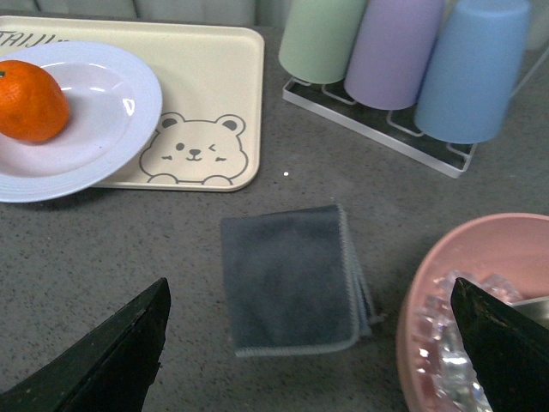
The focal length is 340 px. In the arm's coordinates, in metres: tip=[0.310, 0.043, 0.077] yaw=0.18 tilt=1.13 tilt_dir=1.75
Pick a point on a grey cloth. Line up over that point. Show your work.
Grey cloth: pixel (300, 299)
Going straight down, the gripper lands at: (278, 383)
Offset right in the picture ≈ 0.018 m
Offset up in the picture ≈ 0.064 m
Picture right, in the arm's axes = (cos(yaw), sin(yaw)) = (cos(0.18), sin(0.18)) = (0.984, 0.179)
Picture up, in the arm's axes = (-sin(yaw), cos(yaw)) = (-0.179, 0.984)
Move = offset right * picture right + offset up * picture up = 0.018 * (0.984, 0.179) + 0.064 * (-0.179, 0.984) = (0.006, 0.066) m
Goal = tip + move = (0.310, 0.043) + (0.006, 0.066) = (0.316, 0.109) m
Distance to move = sqrt(0.006^2 + 0.066^2) = 0.066 m
Lined up already (within 0.02 m)? 0.066 >= 0.02, so no
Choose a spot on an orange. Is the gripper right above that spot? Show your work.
Orange: pixel (35, 111)
Going straight down, the gripper lands at: (278, 383)
Offset right in the picture ≈ -0.237 m
Offset up in the picture ≈ 0.221 m
Picture right, in the arm's axes = (cos(yaw), sin(yaw)) = (cos(0.18), sin(0.18)) = (0.984, 0.179)
Picture up, in the arm's axes = (-sin(yaw), cos(yaw)) = (-0.179, 0.984)
Move = offset right * picture right + offset up * picture up = -0.237 * (0.984, 0.179) + 0.221 * (-0.179, 0.984) = (-0.273, 0.175) m
Goal = tip + move = (0.310, 0.043) + (-0.273, 0.175) = (0.037, 0.218) m
Distance to move = sqrt((-0.273)^2 + 0.175^2) = 0.324 m
Lined up (within 0.02 m)? 0.324 >= 0.02, so no
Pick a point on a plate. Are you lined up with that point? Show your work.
Plate: pixel (113, 92)
Going straight down, the gripper lands at: (278, 383)
Offset right in the picture ≈ -0.203 m
Offset up in the picture ≈ 0.309 m
Picture right, in the arm's axes = (cos(yaw), sin(yaw)) = (cos(0.18), sin(0.18)) = (0.984, 0.179)
Picture up, in the arm's axes = (-sin(yaw), cos(yaw)) = (-0.179, 0.984)
Move = offset right * picture right + offset up * picture up = -0.203 * (0.984, 0.179) + 0.309 * (-0.179, 0.984) = (-0.255, 0.268) m
Goal = tip + move = (0.310, 0.043) + (-0.255, 0.268) = (0.055, 0.311) m
Distance to move = sqrt((-0.255)^2 + 0.268^2) = 0.370 m
Lined up (within 0.02 m)? 0.370 >= 0.02, so no
